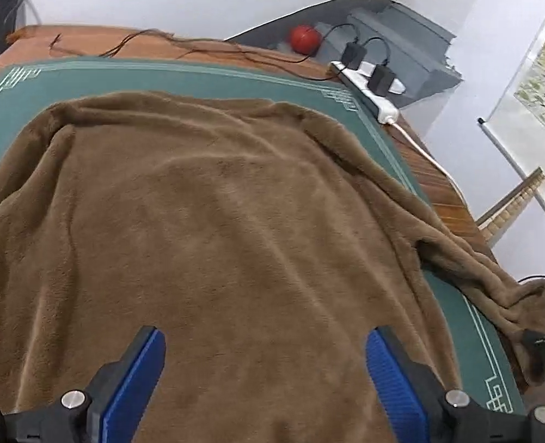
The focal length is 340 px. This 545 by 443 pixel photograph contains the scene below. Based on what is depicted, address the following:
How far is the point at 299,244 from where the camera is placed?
0.344m

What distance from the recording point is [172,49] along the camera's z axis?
64.7 cm

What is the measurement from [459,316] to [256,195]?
11.62 inches

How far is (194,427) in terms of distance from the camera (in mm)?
201

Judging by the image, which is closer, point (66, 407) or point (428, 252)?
point (66, 407)

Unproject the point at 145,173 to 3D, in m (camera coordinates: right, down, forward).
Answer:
(-0.137, -0.054, 0.342)

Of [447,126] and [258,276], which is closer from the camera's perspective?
[258,276]

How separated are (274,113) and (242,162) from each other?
0.139 metres

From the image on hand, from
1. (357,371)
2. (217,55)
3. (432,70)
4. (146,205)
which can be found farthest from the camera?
(432,70)

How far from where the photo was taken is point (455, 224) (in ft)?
1.646

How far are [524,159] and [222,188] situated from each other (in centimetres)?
132.0

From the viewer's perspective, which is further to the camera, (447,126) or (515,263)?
(447,126)

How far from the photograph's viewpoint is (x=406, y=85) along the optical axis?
4.892ft

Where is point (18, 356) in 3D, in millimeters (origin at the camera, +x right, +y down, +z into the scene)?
(-192, 98, 182)

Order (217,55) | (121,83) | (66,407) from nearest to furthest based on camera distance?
(66,407) → (121,83) → (217,55)

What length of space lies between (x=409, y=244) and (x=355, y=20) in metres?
2.059

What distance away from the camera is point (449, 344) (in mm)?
305

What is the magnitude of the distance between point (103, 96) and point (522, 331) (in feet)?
2.100

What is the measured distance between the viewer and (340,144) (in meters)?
0.450

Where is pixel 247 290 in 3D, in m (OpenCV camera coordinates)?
(-0.022, 0.060, 0.291)

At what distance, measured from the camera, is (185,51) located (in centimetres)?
65.2

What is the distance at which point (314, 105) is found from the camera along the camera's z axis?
0.616m

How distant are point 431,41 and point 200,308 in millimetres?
1957
